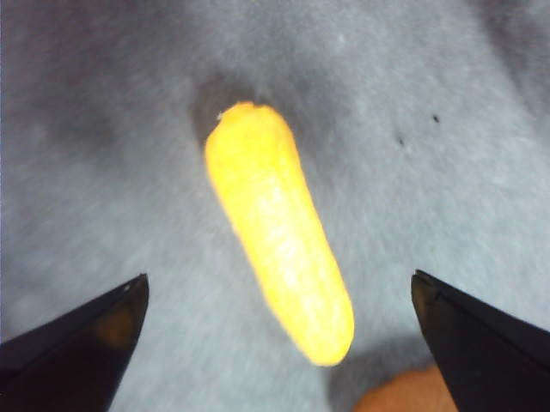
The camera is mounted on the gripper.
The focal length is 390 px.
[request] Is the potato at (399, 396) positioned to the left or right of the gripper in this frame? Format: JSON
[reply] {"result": "right"}
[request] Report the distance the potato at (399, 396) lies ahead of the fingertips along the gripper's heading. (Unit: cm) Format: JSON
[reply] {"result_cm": 5.9}
